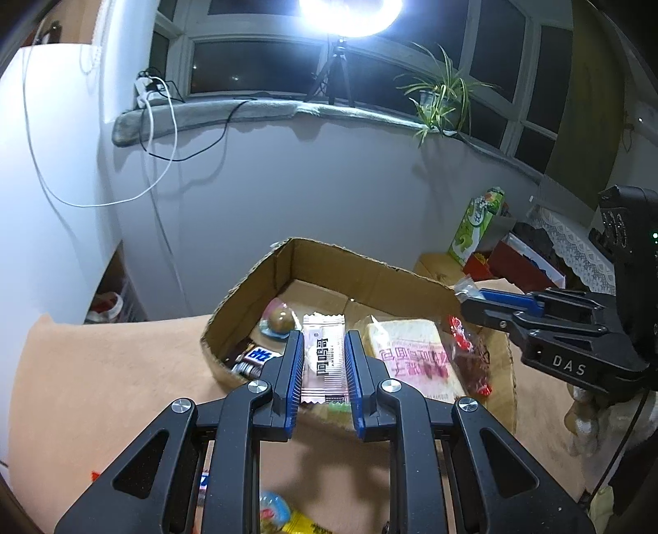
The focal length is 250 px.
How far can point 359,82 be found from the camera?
103.6 centimetres

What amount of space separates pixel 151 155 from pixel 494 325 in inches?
25.56

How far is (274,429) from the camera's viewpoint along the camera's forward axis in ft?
0.214

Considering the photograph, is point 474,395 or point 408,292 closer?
point 474,395

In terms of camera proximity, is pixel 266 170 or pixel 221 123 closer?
pixel 221 123

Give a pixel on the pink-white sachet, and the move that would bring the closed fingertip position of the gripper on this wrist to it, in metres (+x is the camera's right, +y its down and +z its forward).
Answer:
(324, 362), offset (0.000, 0.004, -0.026)

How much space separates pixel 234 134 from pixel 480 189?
0.813 meters

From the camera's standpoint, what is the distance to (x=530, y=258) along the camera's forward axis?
0.689 meters

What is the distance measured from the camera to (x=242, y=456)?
0.155ft

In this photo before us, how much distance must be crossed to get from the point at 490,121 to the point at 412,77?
133.2 cm

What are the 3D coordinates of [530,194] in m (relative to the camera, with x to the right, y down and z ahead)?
(0.949, -0.364, 0.837)

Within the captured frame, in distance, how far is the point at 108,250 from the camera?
1.461 ft

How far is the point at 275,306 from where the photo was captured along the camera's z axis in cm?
25.2

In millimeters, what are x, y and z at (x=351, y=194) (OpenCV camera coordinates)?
(71, -206, 644)

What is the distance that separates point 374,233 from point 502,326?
0.643 meters

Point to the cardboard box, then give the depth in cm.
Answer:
(243,296), 21.7 cm

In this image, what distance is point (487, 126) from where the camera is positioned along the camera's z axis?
1359 mm

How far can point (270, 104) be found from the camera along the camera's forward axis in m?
0.441

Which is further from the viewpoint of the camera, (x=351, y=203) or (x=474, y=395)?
(x=351, y=203)
